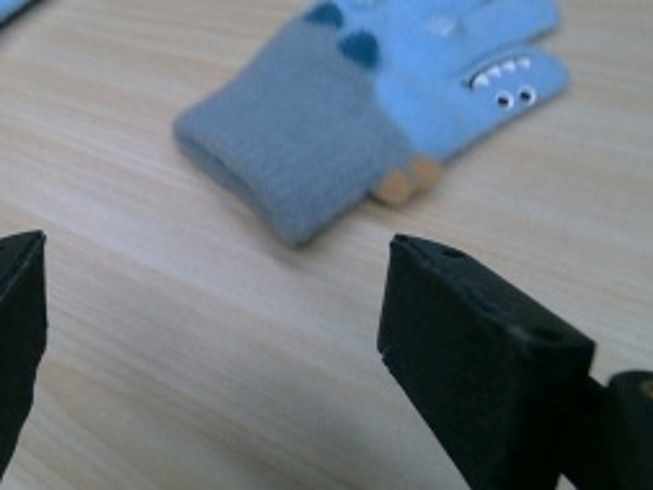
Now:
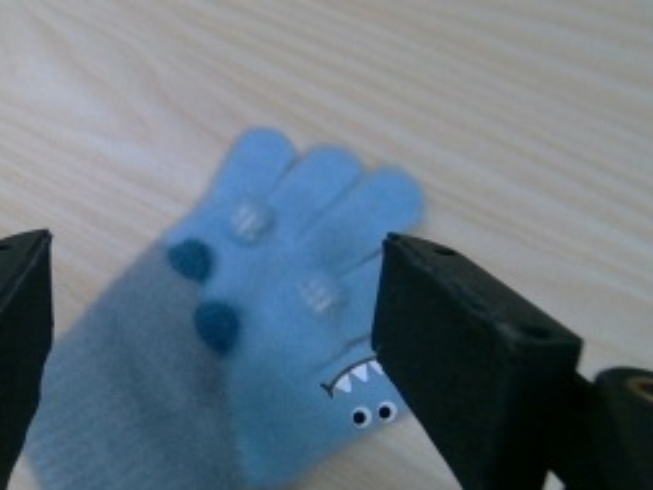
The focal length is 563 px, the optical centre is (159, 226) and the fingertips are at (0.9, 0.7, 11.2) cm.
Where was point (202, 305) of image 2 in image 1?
[342, 38]
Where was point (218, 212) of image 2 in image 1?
out of view
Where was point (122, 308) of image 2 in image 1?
[272, 58]
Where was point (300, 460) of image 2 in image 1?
[458, 131]
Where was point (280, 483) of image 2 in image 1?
[445, 147]
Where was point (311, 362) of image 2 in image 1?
[446, 71]
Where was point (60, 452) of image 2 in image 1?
[245, 139]
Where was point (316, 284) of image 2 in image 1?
[435, 20]
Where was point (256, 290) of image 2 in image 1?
[385, 27]
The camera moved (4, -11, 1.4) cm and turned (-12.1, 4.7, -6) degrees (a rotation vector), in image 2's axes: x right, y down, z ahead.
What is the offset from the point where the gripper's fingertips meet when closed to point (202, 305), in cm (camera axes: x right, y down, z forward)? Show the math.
Same point in image 1: (342, 38)
Lens distortion: small
Without the rotation = (342, 38) rotated by (12.1, -4.7, 6) degrees = (333, -79)
Shift in y = -79 - 305 = -384 px
Pixels from centre = -79 - 226 = -305 px
Depth = (focal length × move down - pixels from centre × move ahead) / shift = (563 × (-11) - (-305) × 1.4) / (-384) = (-6193 - (-427)) / (-384) = -5766 / (-384) = 15.0 cm
Right of the camera = (x - centre x) × depth / focal length = (202 - 159) × 15.0 / 563 = 1.1 cm
Down from the camera = (y - centre y) × depth / focal length = (305 - 226) × 15.0 / 563 = 2.1 cm
Offset = (right, down, depth) - fingertips = (1.1, 2.1, 15.0) - (0.9, 0.7, 11.2) = (0.2, 1.4, 3.8) cm
Between the fingers? no
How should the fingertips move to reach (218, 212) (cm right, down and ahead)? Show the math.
Same point in image 1: out of view, so can't triangulate
Depth by eye ≈ 16.6 cm
Right of the camera = (x - centre x) × depth / focal length = (218 - 159) × 16.6 / 563 = 1.7 cm
Down from the camera = (y - centre y) × depth / focal length = (212 - 226) × 16.6 / 563 = -0.4 cm
Offset = (right, down, depth) - fingertips = (1.7, -0.4, 16.6) - (0.9, 0.7, 11.2) = (0.8, -1.1, 5.4) cm
Between the fingers? no
